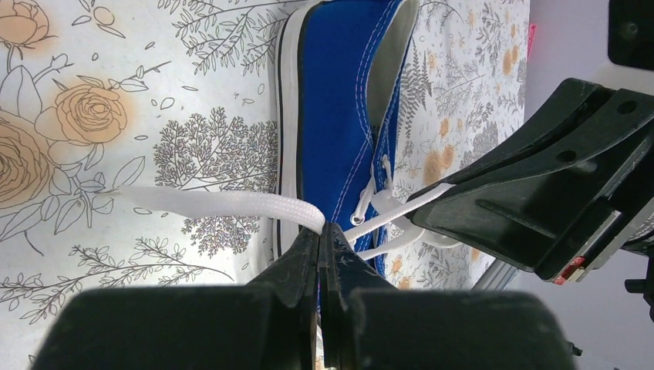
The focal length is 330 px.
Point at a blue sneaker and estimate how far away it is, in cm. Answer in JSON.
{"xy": [344, 38], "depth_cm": 18.4}
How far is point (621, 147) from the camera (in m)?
0.157
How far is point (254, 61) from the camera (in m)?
0.204
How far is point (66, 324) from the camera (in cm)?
3.1
